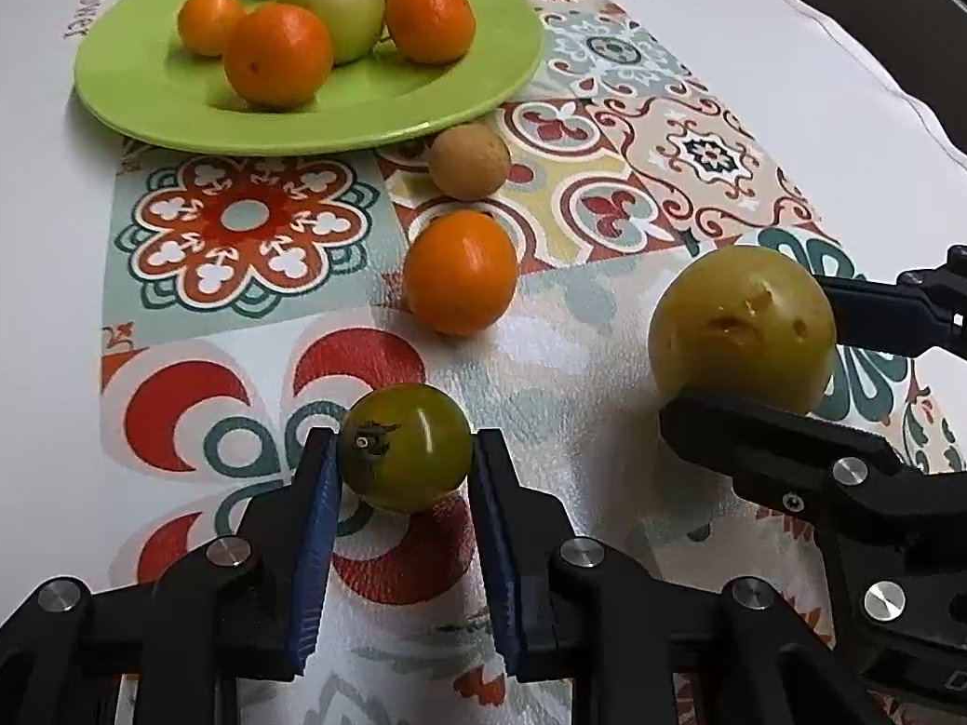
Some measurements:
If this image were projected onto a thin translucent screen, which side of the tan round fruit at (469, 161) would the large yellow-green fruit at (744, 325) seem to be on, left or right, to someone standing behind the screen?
Left.

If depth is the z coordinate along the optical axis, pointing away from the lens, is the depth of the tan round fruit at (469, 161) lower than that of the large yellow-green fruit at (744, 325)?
No.

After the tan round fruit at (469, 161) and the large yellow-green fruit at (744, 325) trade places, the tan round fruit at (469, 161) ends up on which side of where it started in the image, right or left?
Right.

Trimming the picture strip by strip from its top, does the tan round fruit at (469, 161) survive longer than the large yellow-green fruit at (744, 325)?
No.

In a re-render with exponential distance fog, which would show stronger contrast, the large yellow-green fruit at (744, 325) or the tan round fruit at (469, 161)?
The large yellow-green fruit.

